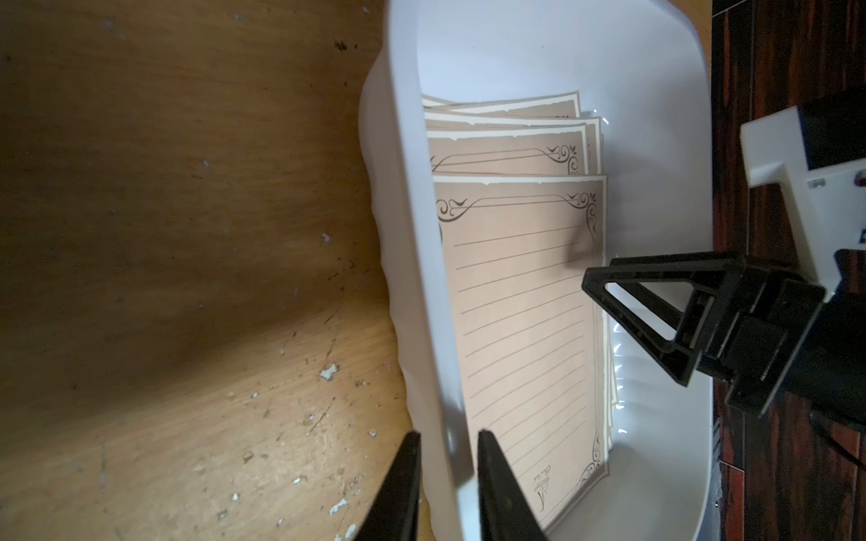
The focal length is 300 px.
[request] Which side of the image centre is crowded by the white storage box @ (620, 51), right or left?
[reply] Right
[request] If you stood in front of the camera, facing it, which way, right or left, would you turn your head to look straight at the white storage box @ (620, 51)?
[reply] Left
